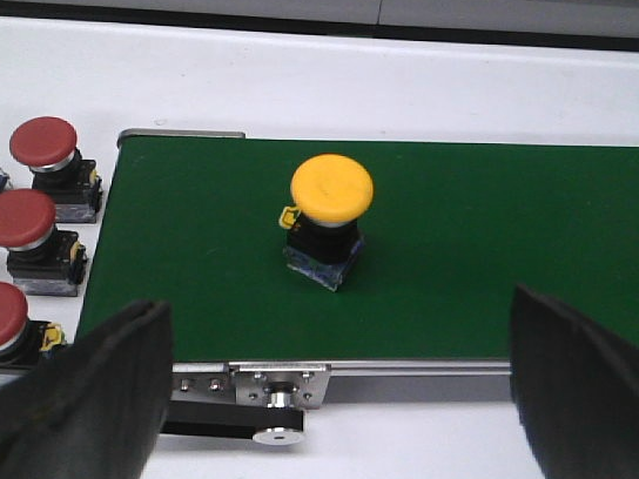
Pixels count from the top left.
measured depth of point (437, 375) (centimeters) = 31
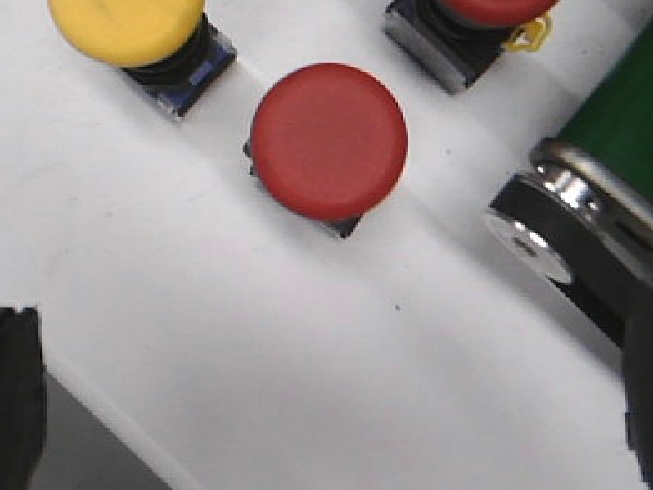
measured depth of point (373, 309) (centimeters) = 26
